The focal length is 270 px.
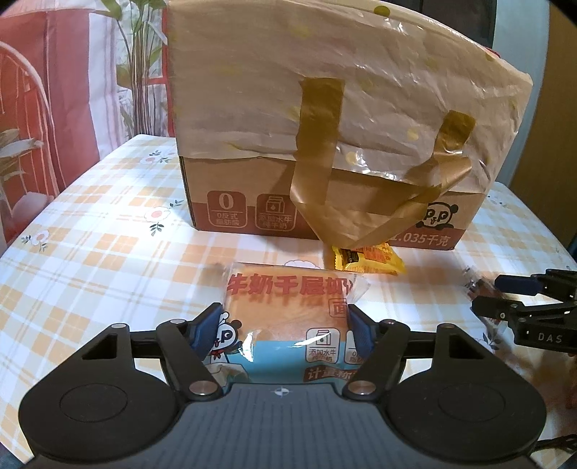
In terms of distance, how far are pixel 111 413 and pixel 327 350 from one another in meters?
0.10

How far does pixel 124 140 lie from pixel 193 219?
427 mm

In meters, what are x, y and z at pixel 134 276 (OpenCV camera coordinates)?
(-0.130, 0.028, 0.214)

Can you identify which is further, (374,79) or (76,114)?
(76,114)

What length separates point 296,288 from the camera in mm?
145

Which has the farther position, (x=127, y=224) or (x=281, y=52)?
(x=127, y=224)

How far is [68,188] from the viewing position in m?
0.32

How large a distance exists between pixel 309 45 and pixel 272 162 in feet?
0.32

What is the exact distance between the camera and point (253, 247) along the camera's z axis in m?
0.25

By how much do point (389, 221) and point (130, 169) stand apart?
38.1 cm

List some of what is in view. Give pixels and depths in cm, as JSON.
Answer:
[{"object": "bag-covered carton", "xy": [325, 202], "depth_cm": 20.0}, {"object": "yellow snack", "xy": [368, 258], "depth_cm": 23.4}, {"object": "checked tablecloth", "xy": [108, 253], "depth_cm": 23.2}, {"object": "bread packet", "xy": [285, 318], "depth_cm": 13.2}]

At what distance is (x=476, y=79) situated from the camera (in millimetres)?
136

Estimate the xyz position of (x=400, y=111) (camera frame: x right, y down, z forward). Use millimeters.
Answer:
(87, -98, 167)

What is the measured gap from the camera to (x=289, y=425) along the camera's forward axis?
4.8 centimetres

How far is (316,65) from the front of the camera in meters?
0.15

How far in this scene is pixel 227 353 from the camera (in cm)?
11.9

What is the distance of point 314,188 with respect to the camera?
203mm

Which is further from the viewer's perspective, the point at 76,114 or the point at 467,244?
the point at 76,114
